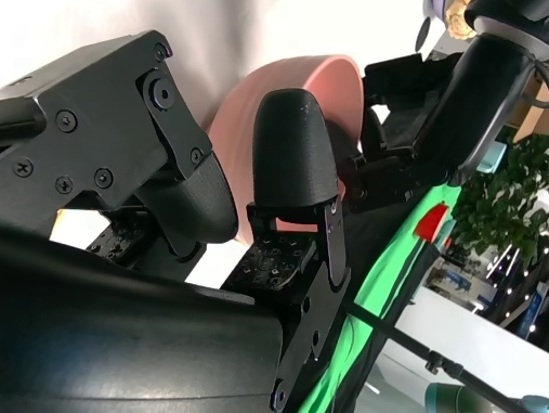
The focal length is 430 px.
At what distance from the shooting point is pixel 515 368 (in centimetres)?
160.2

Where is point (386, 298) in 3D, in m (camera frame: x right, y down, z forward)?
(0.294, 0.242, 1.107)

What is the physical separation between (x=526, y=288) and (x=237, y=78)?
5392 millimetres

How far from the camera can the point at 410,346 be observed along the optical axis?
92.6 cm

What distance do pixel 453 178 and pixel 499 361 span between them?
1.684 metres

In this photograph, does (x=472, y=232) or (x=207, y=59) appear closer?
(x=207, y=59)

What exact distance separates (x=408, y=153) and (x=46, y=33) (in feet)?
0.712

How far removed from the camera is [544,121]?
6.017 feet

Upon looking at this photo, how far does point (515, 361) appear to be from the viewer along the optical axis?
1612 mm

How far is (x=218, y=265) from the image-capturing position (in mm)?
429

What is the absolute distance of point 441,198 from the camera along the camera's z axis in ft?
3.202

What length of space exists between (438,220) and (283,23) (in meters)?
0.707

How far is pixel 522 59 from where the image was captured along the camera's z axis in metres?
0.247

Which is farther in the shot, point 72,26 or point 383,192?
point 383,192

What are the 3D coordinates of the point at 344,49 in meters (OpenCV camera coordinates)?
(0.080, -0.177, 0.481)

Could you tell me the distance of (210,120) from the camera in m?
0.341

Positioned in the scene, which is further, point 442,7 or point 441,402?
point 441,402
